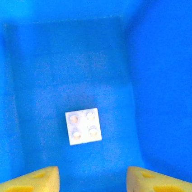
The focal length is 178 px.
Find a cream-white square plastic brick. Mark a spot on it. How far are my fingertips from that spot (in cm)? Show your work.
Where the fingertips would meet: pixel (92, 176), depth ≈ 9.3 cm
Cream-white square plastic brick: pixel (82, 126), depth ≈ 17.1 cm
Ahead = object depth - fingertip depth = 17.1 - 9.3 = 7.8 cm
Right of the fingertips ≈ -0.9 cm
Down from the fingertips ≈ -1.8 cm
Straight-line distance = sqrt(ahead^2 + right^2 + down^2) = sqrt(7.8^2 + (-0.9)^2 + (-1.8)^2) = 8.1 cm
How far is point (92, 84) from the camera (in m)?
0.194
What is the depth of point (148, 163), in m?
0.191
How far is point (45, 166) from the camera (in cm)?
18.7
